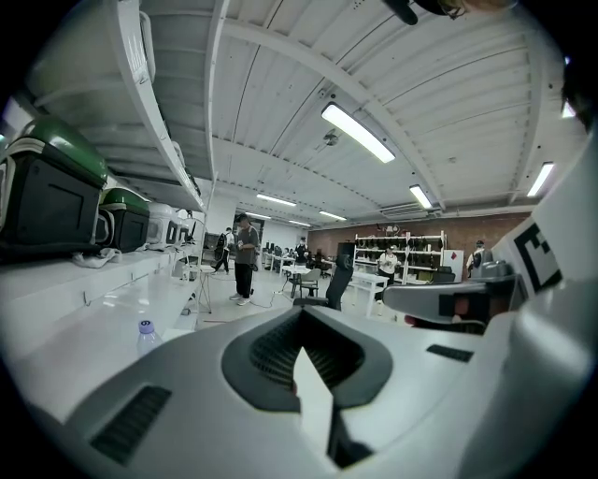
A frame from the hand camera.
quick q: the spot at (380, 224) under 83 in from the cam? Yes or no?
No.
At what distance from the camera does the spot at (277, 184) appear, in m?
Approximately 3.562 m.
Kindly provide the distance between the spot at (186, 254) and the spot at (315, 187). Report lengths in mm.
Approximately 3225 mm.
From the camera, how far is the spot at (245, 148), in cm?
Approximately 214.5 cm.
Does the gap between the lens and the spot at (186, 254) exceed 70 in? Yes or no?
No.
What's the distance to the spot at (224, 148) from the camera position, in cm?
Approximately 210.3 cm.
